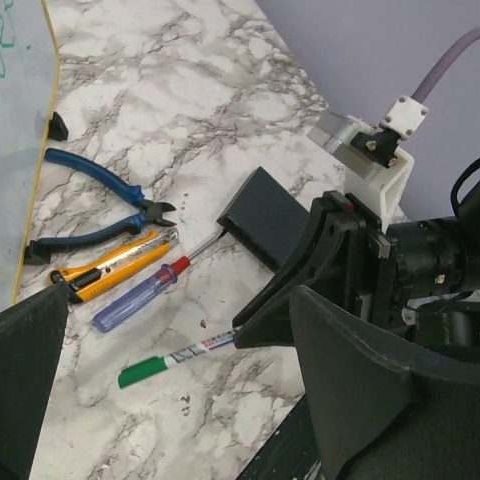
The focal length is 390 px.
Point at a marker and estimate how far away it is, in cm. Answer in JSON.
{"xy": [154, 365], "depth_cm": 30.1}
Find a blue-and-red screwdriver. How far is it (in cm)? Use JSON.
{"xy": [109, 317], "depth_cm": 36.3}
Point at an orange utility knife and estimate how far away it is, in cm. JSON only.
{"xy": [94, 279], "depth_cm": 37.0}
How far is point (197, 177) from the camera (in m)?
0.493
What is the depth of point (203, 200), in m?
0.485
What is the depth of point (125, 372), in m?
0.306
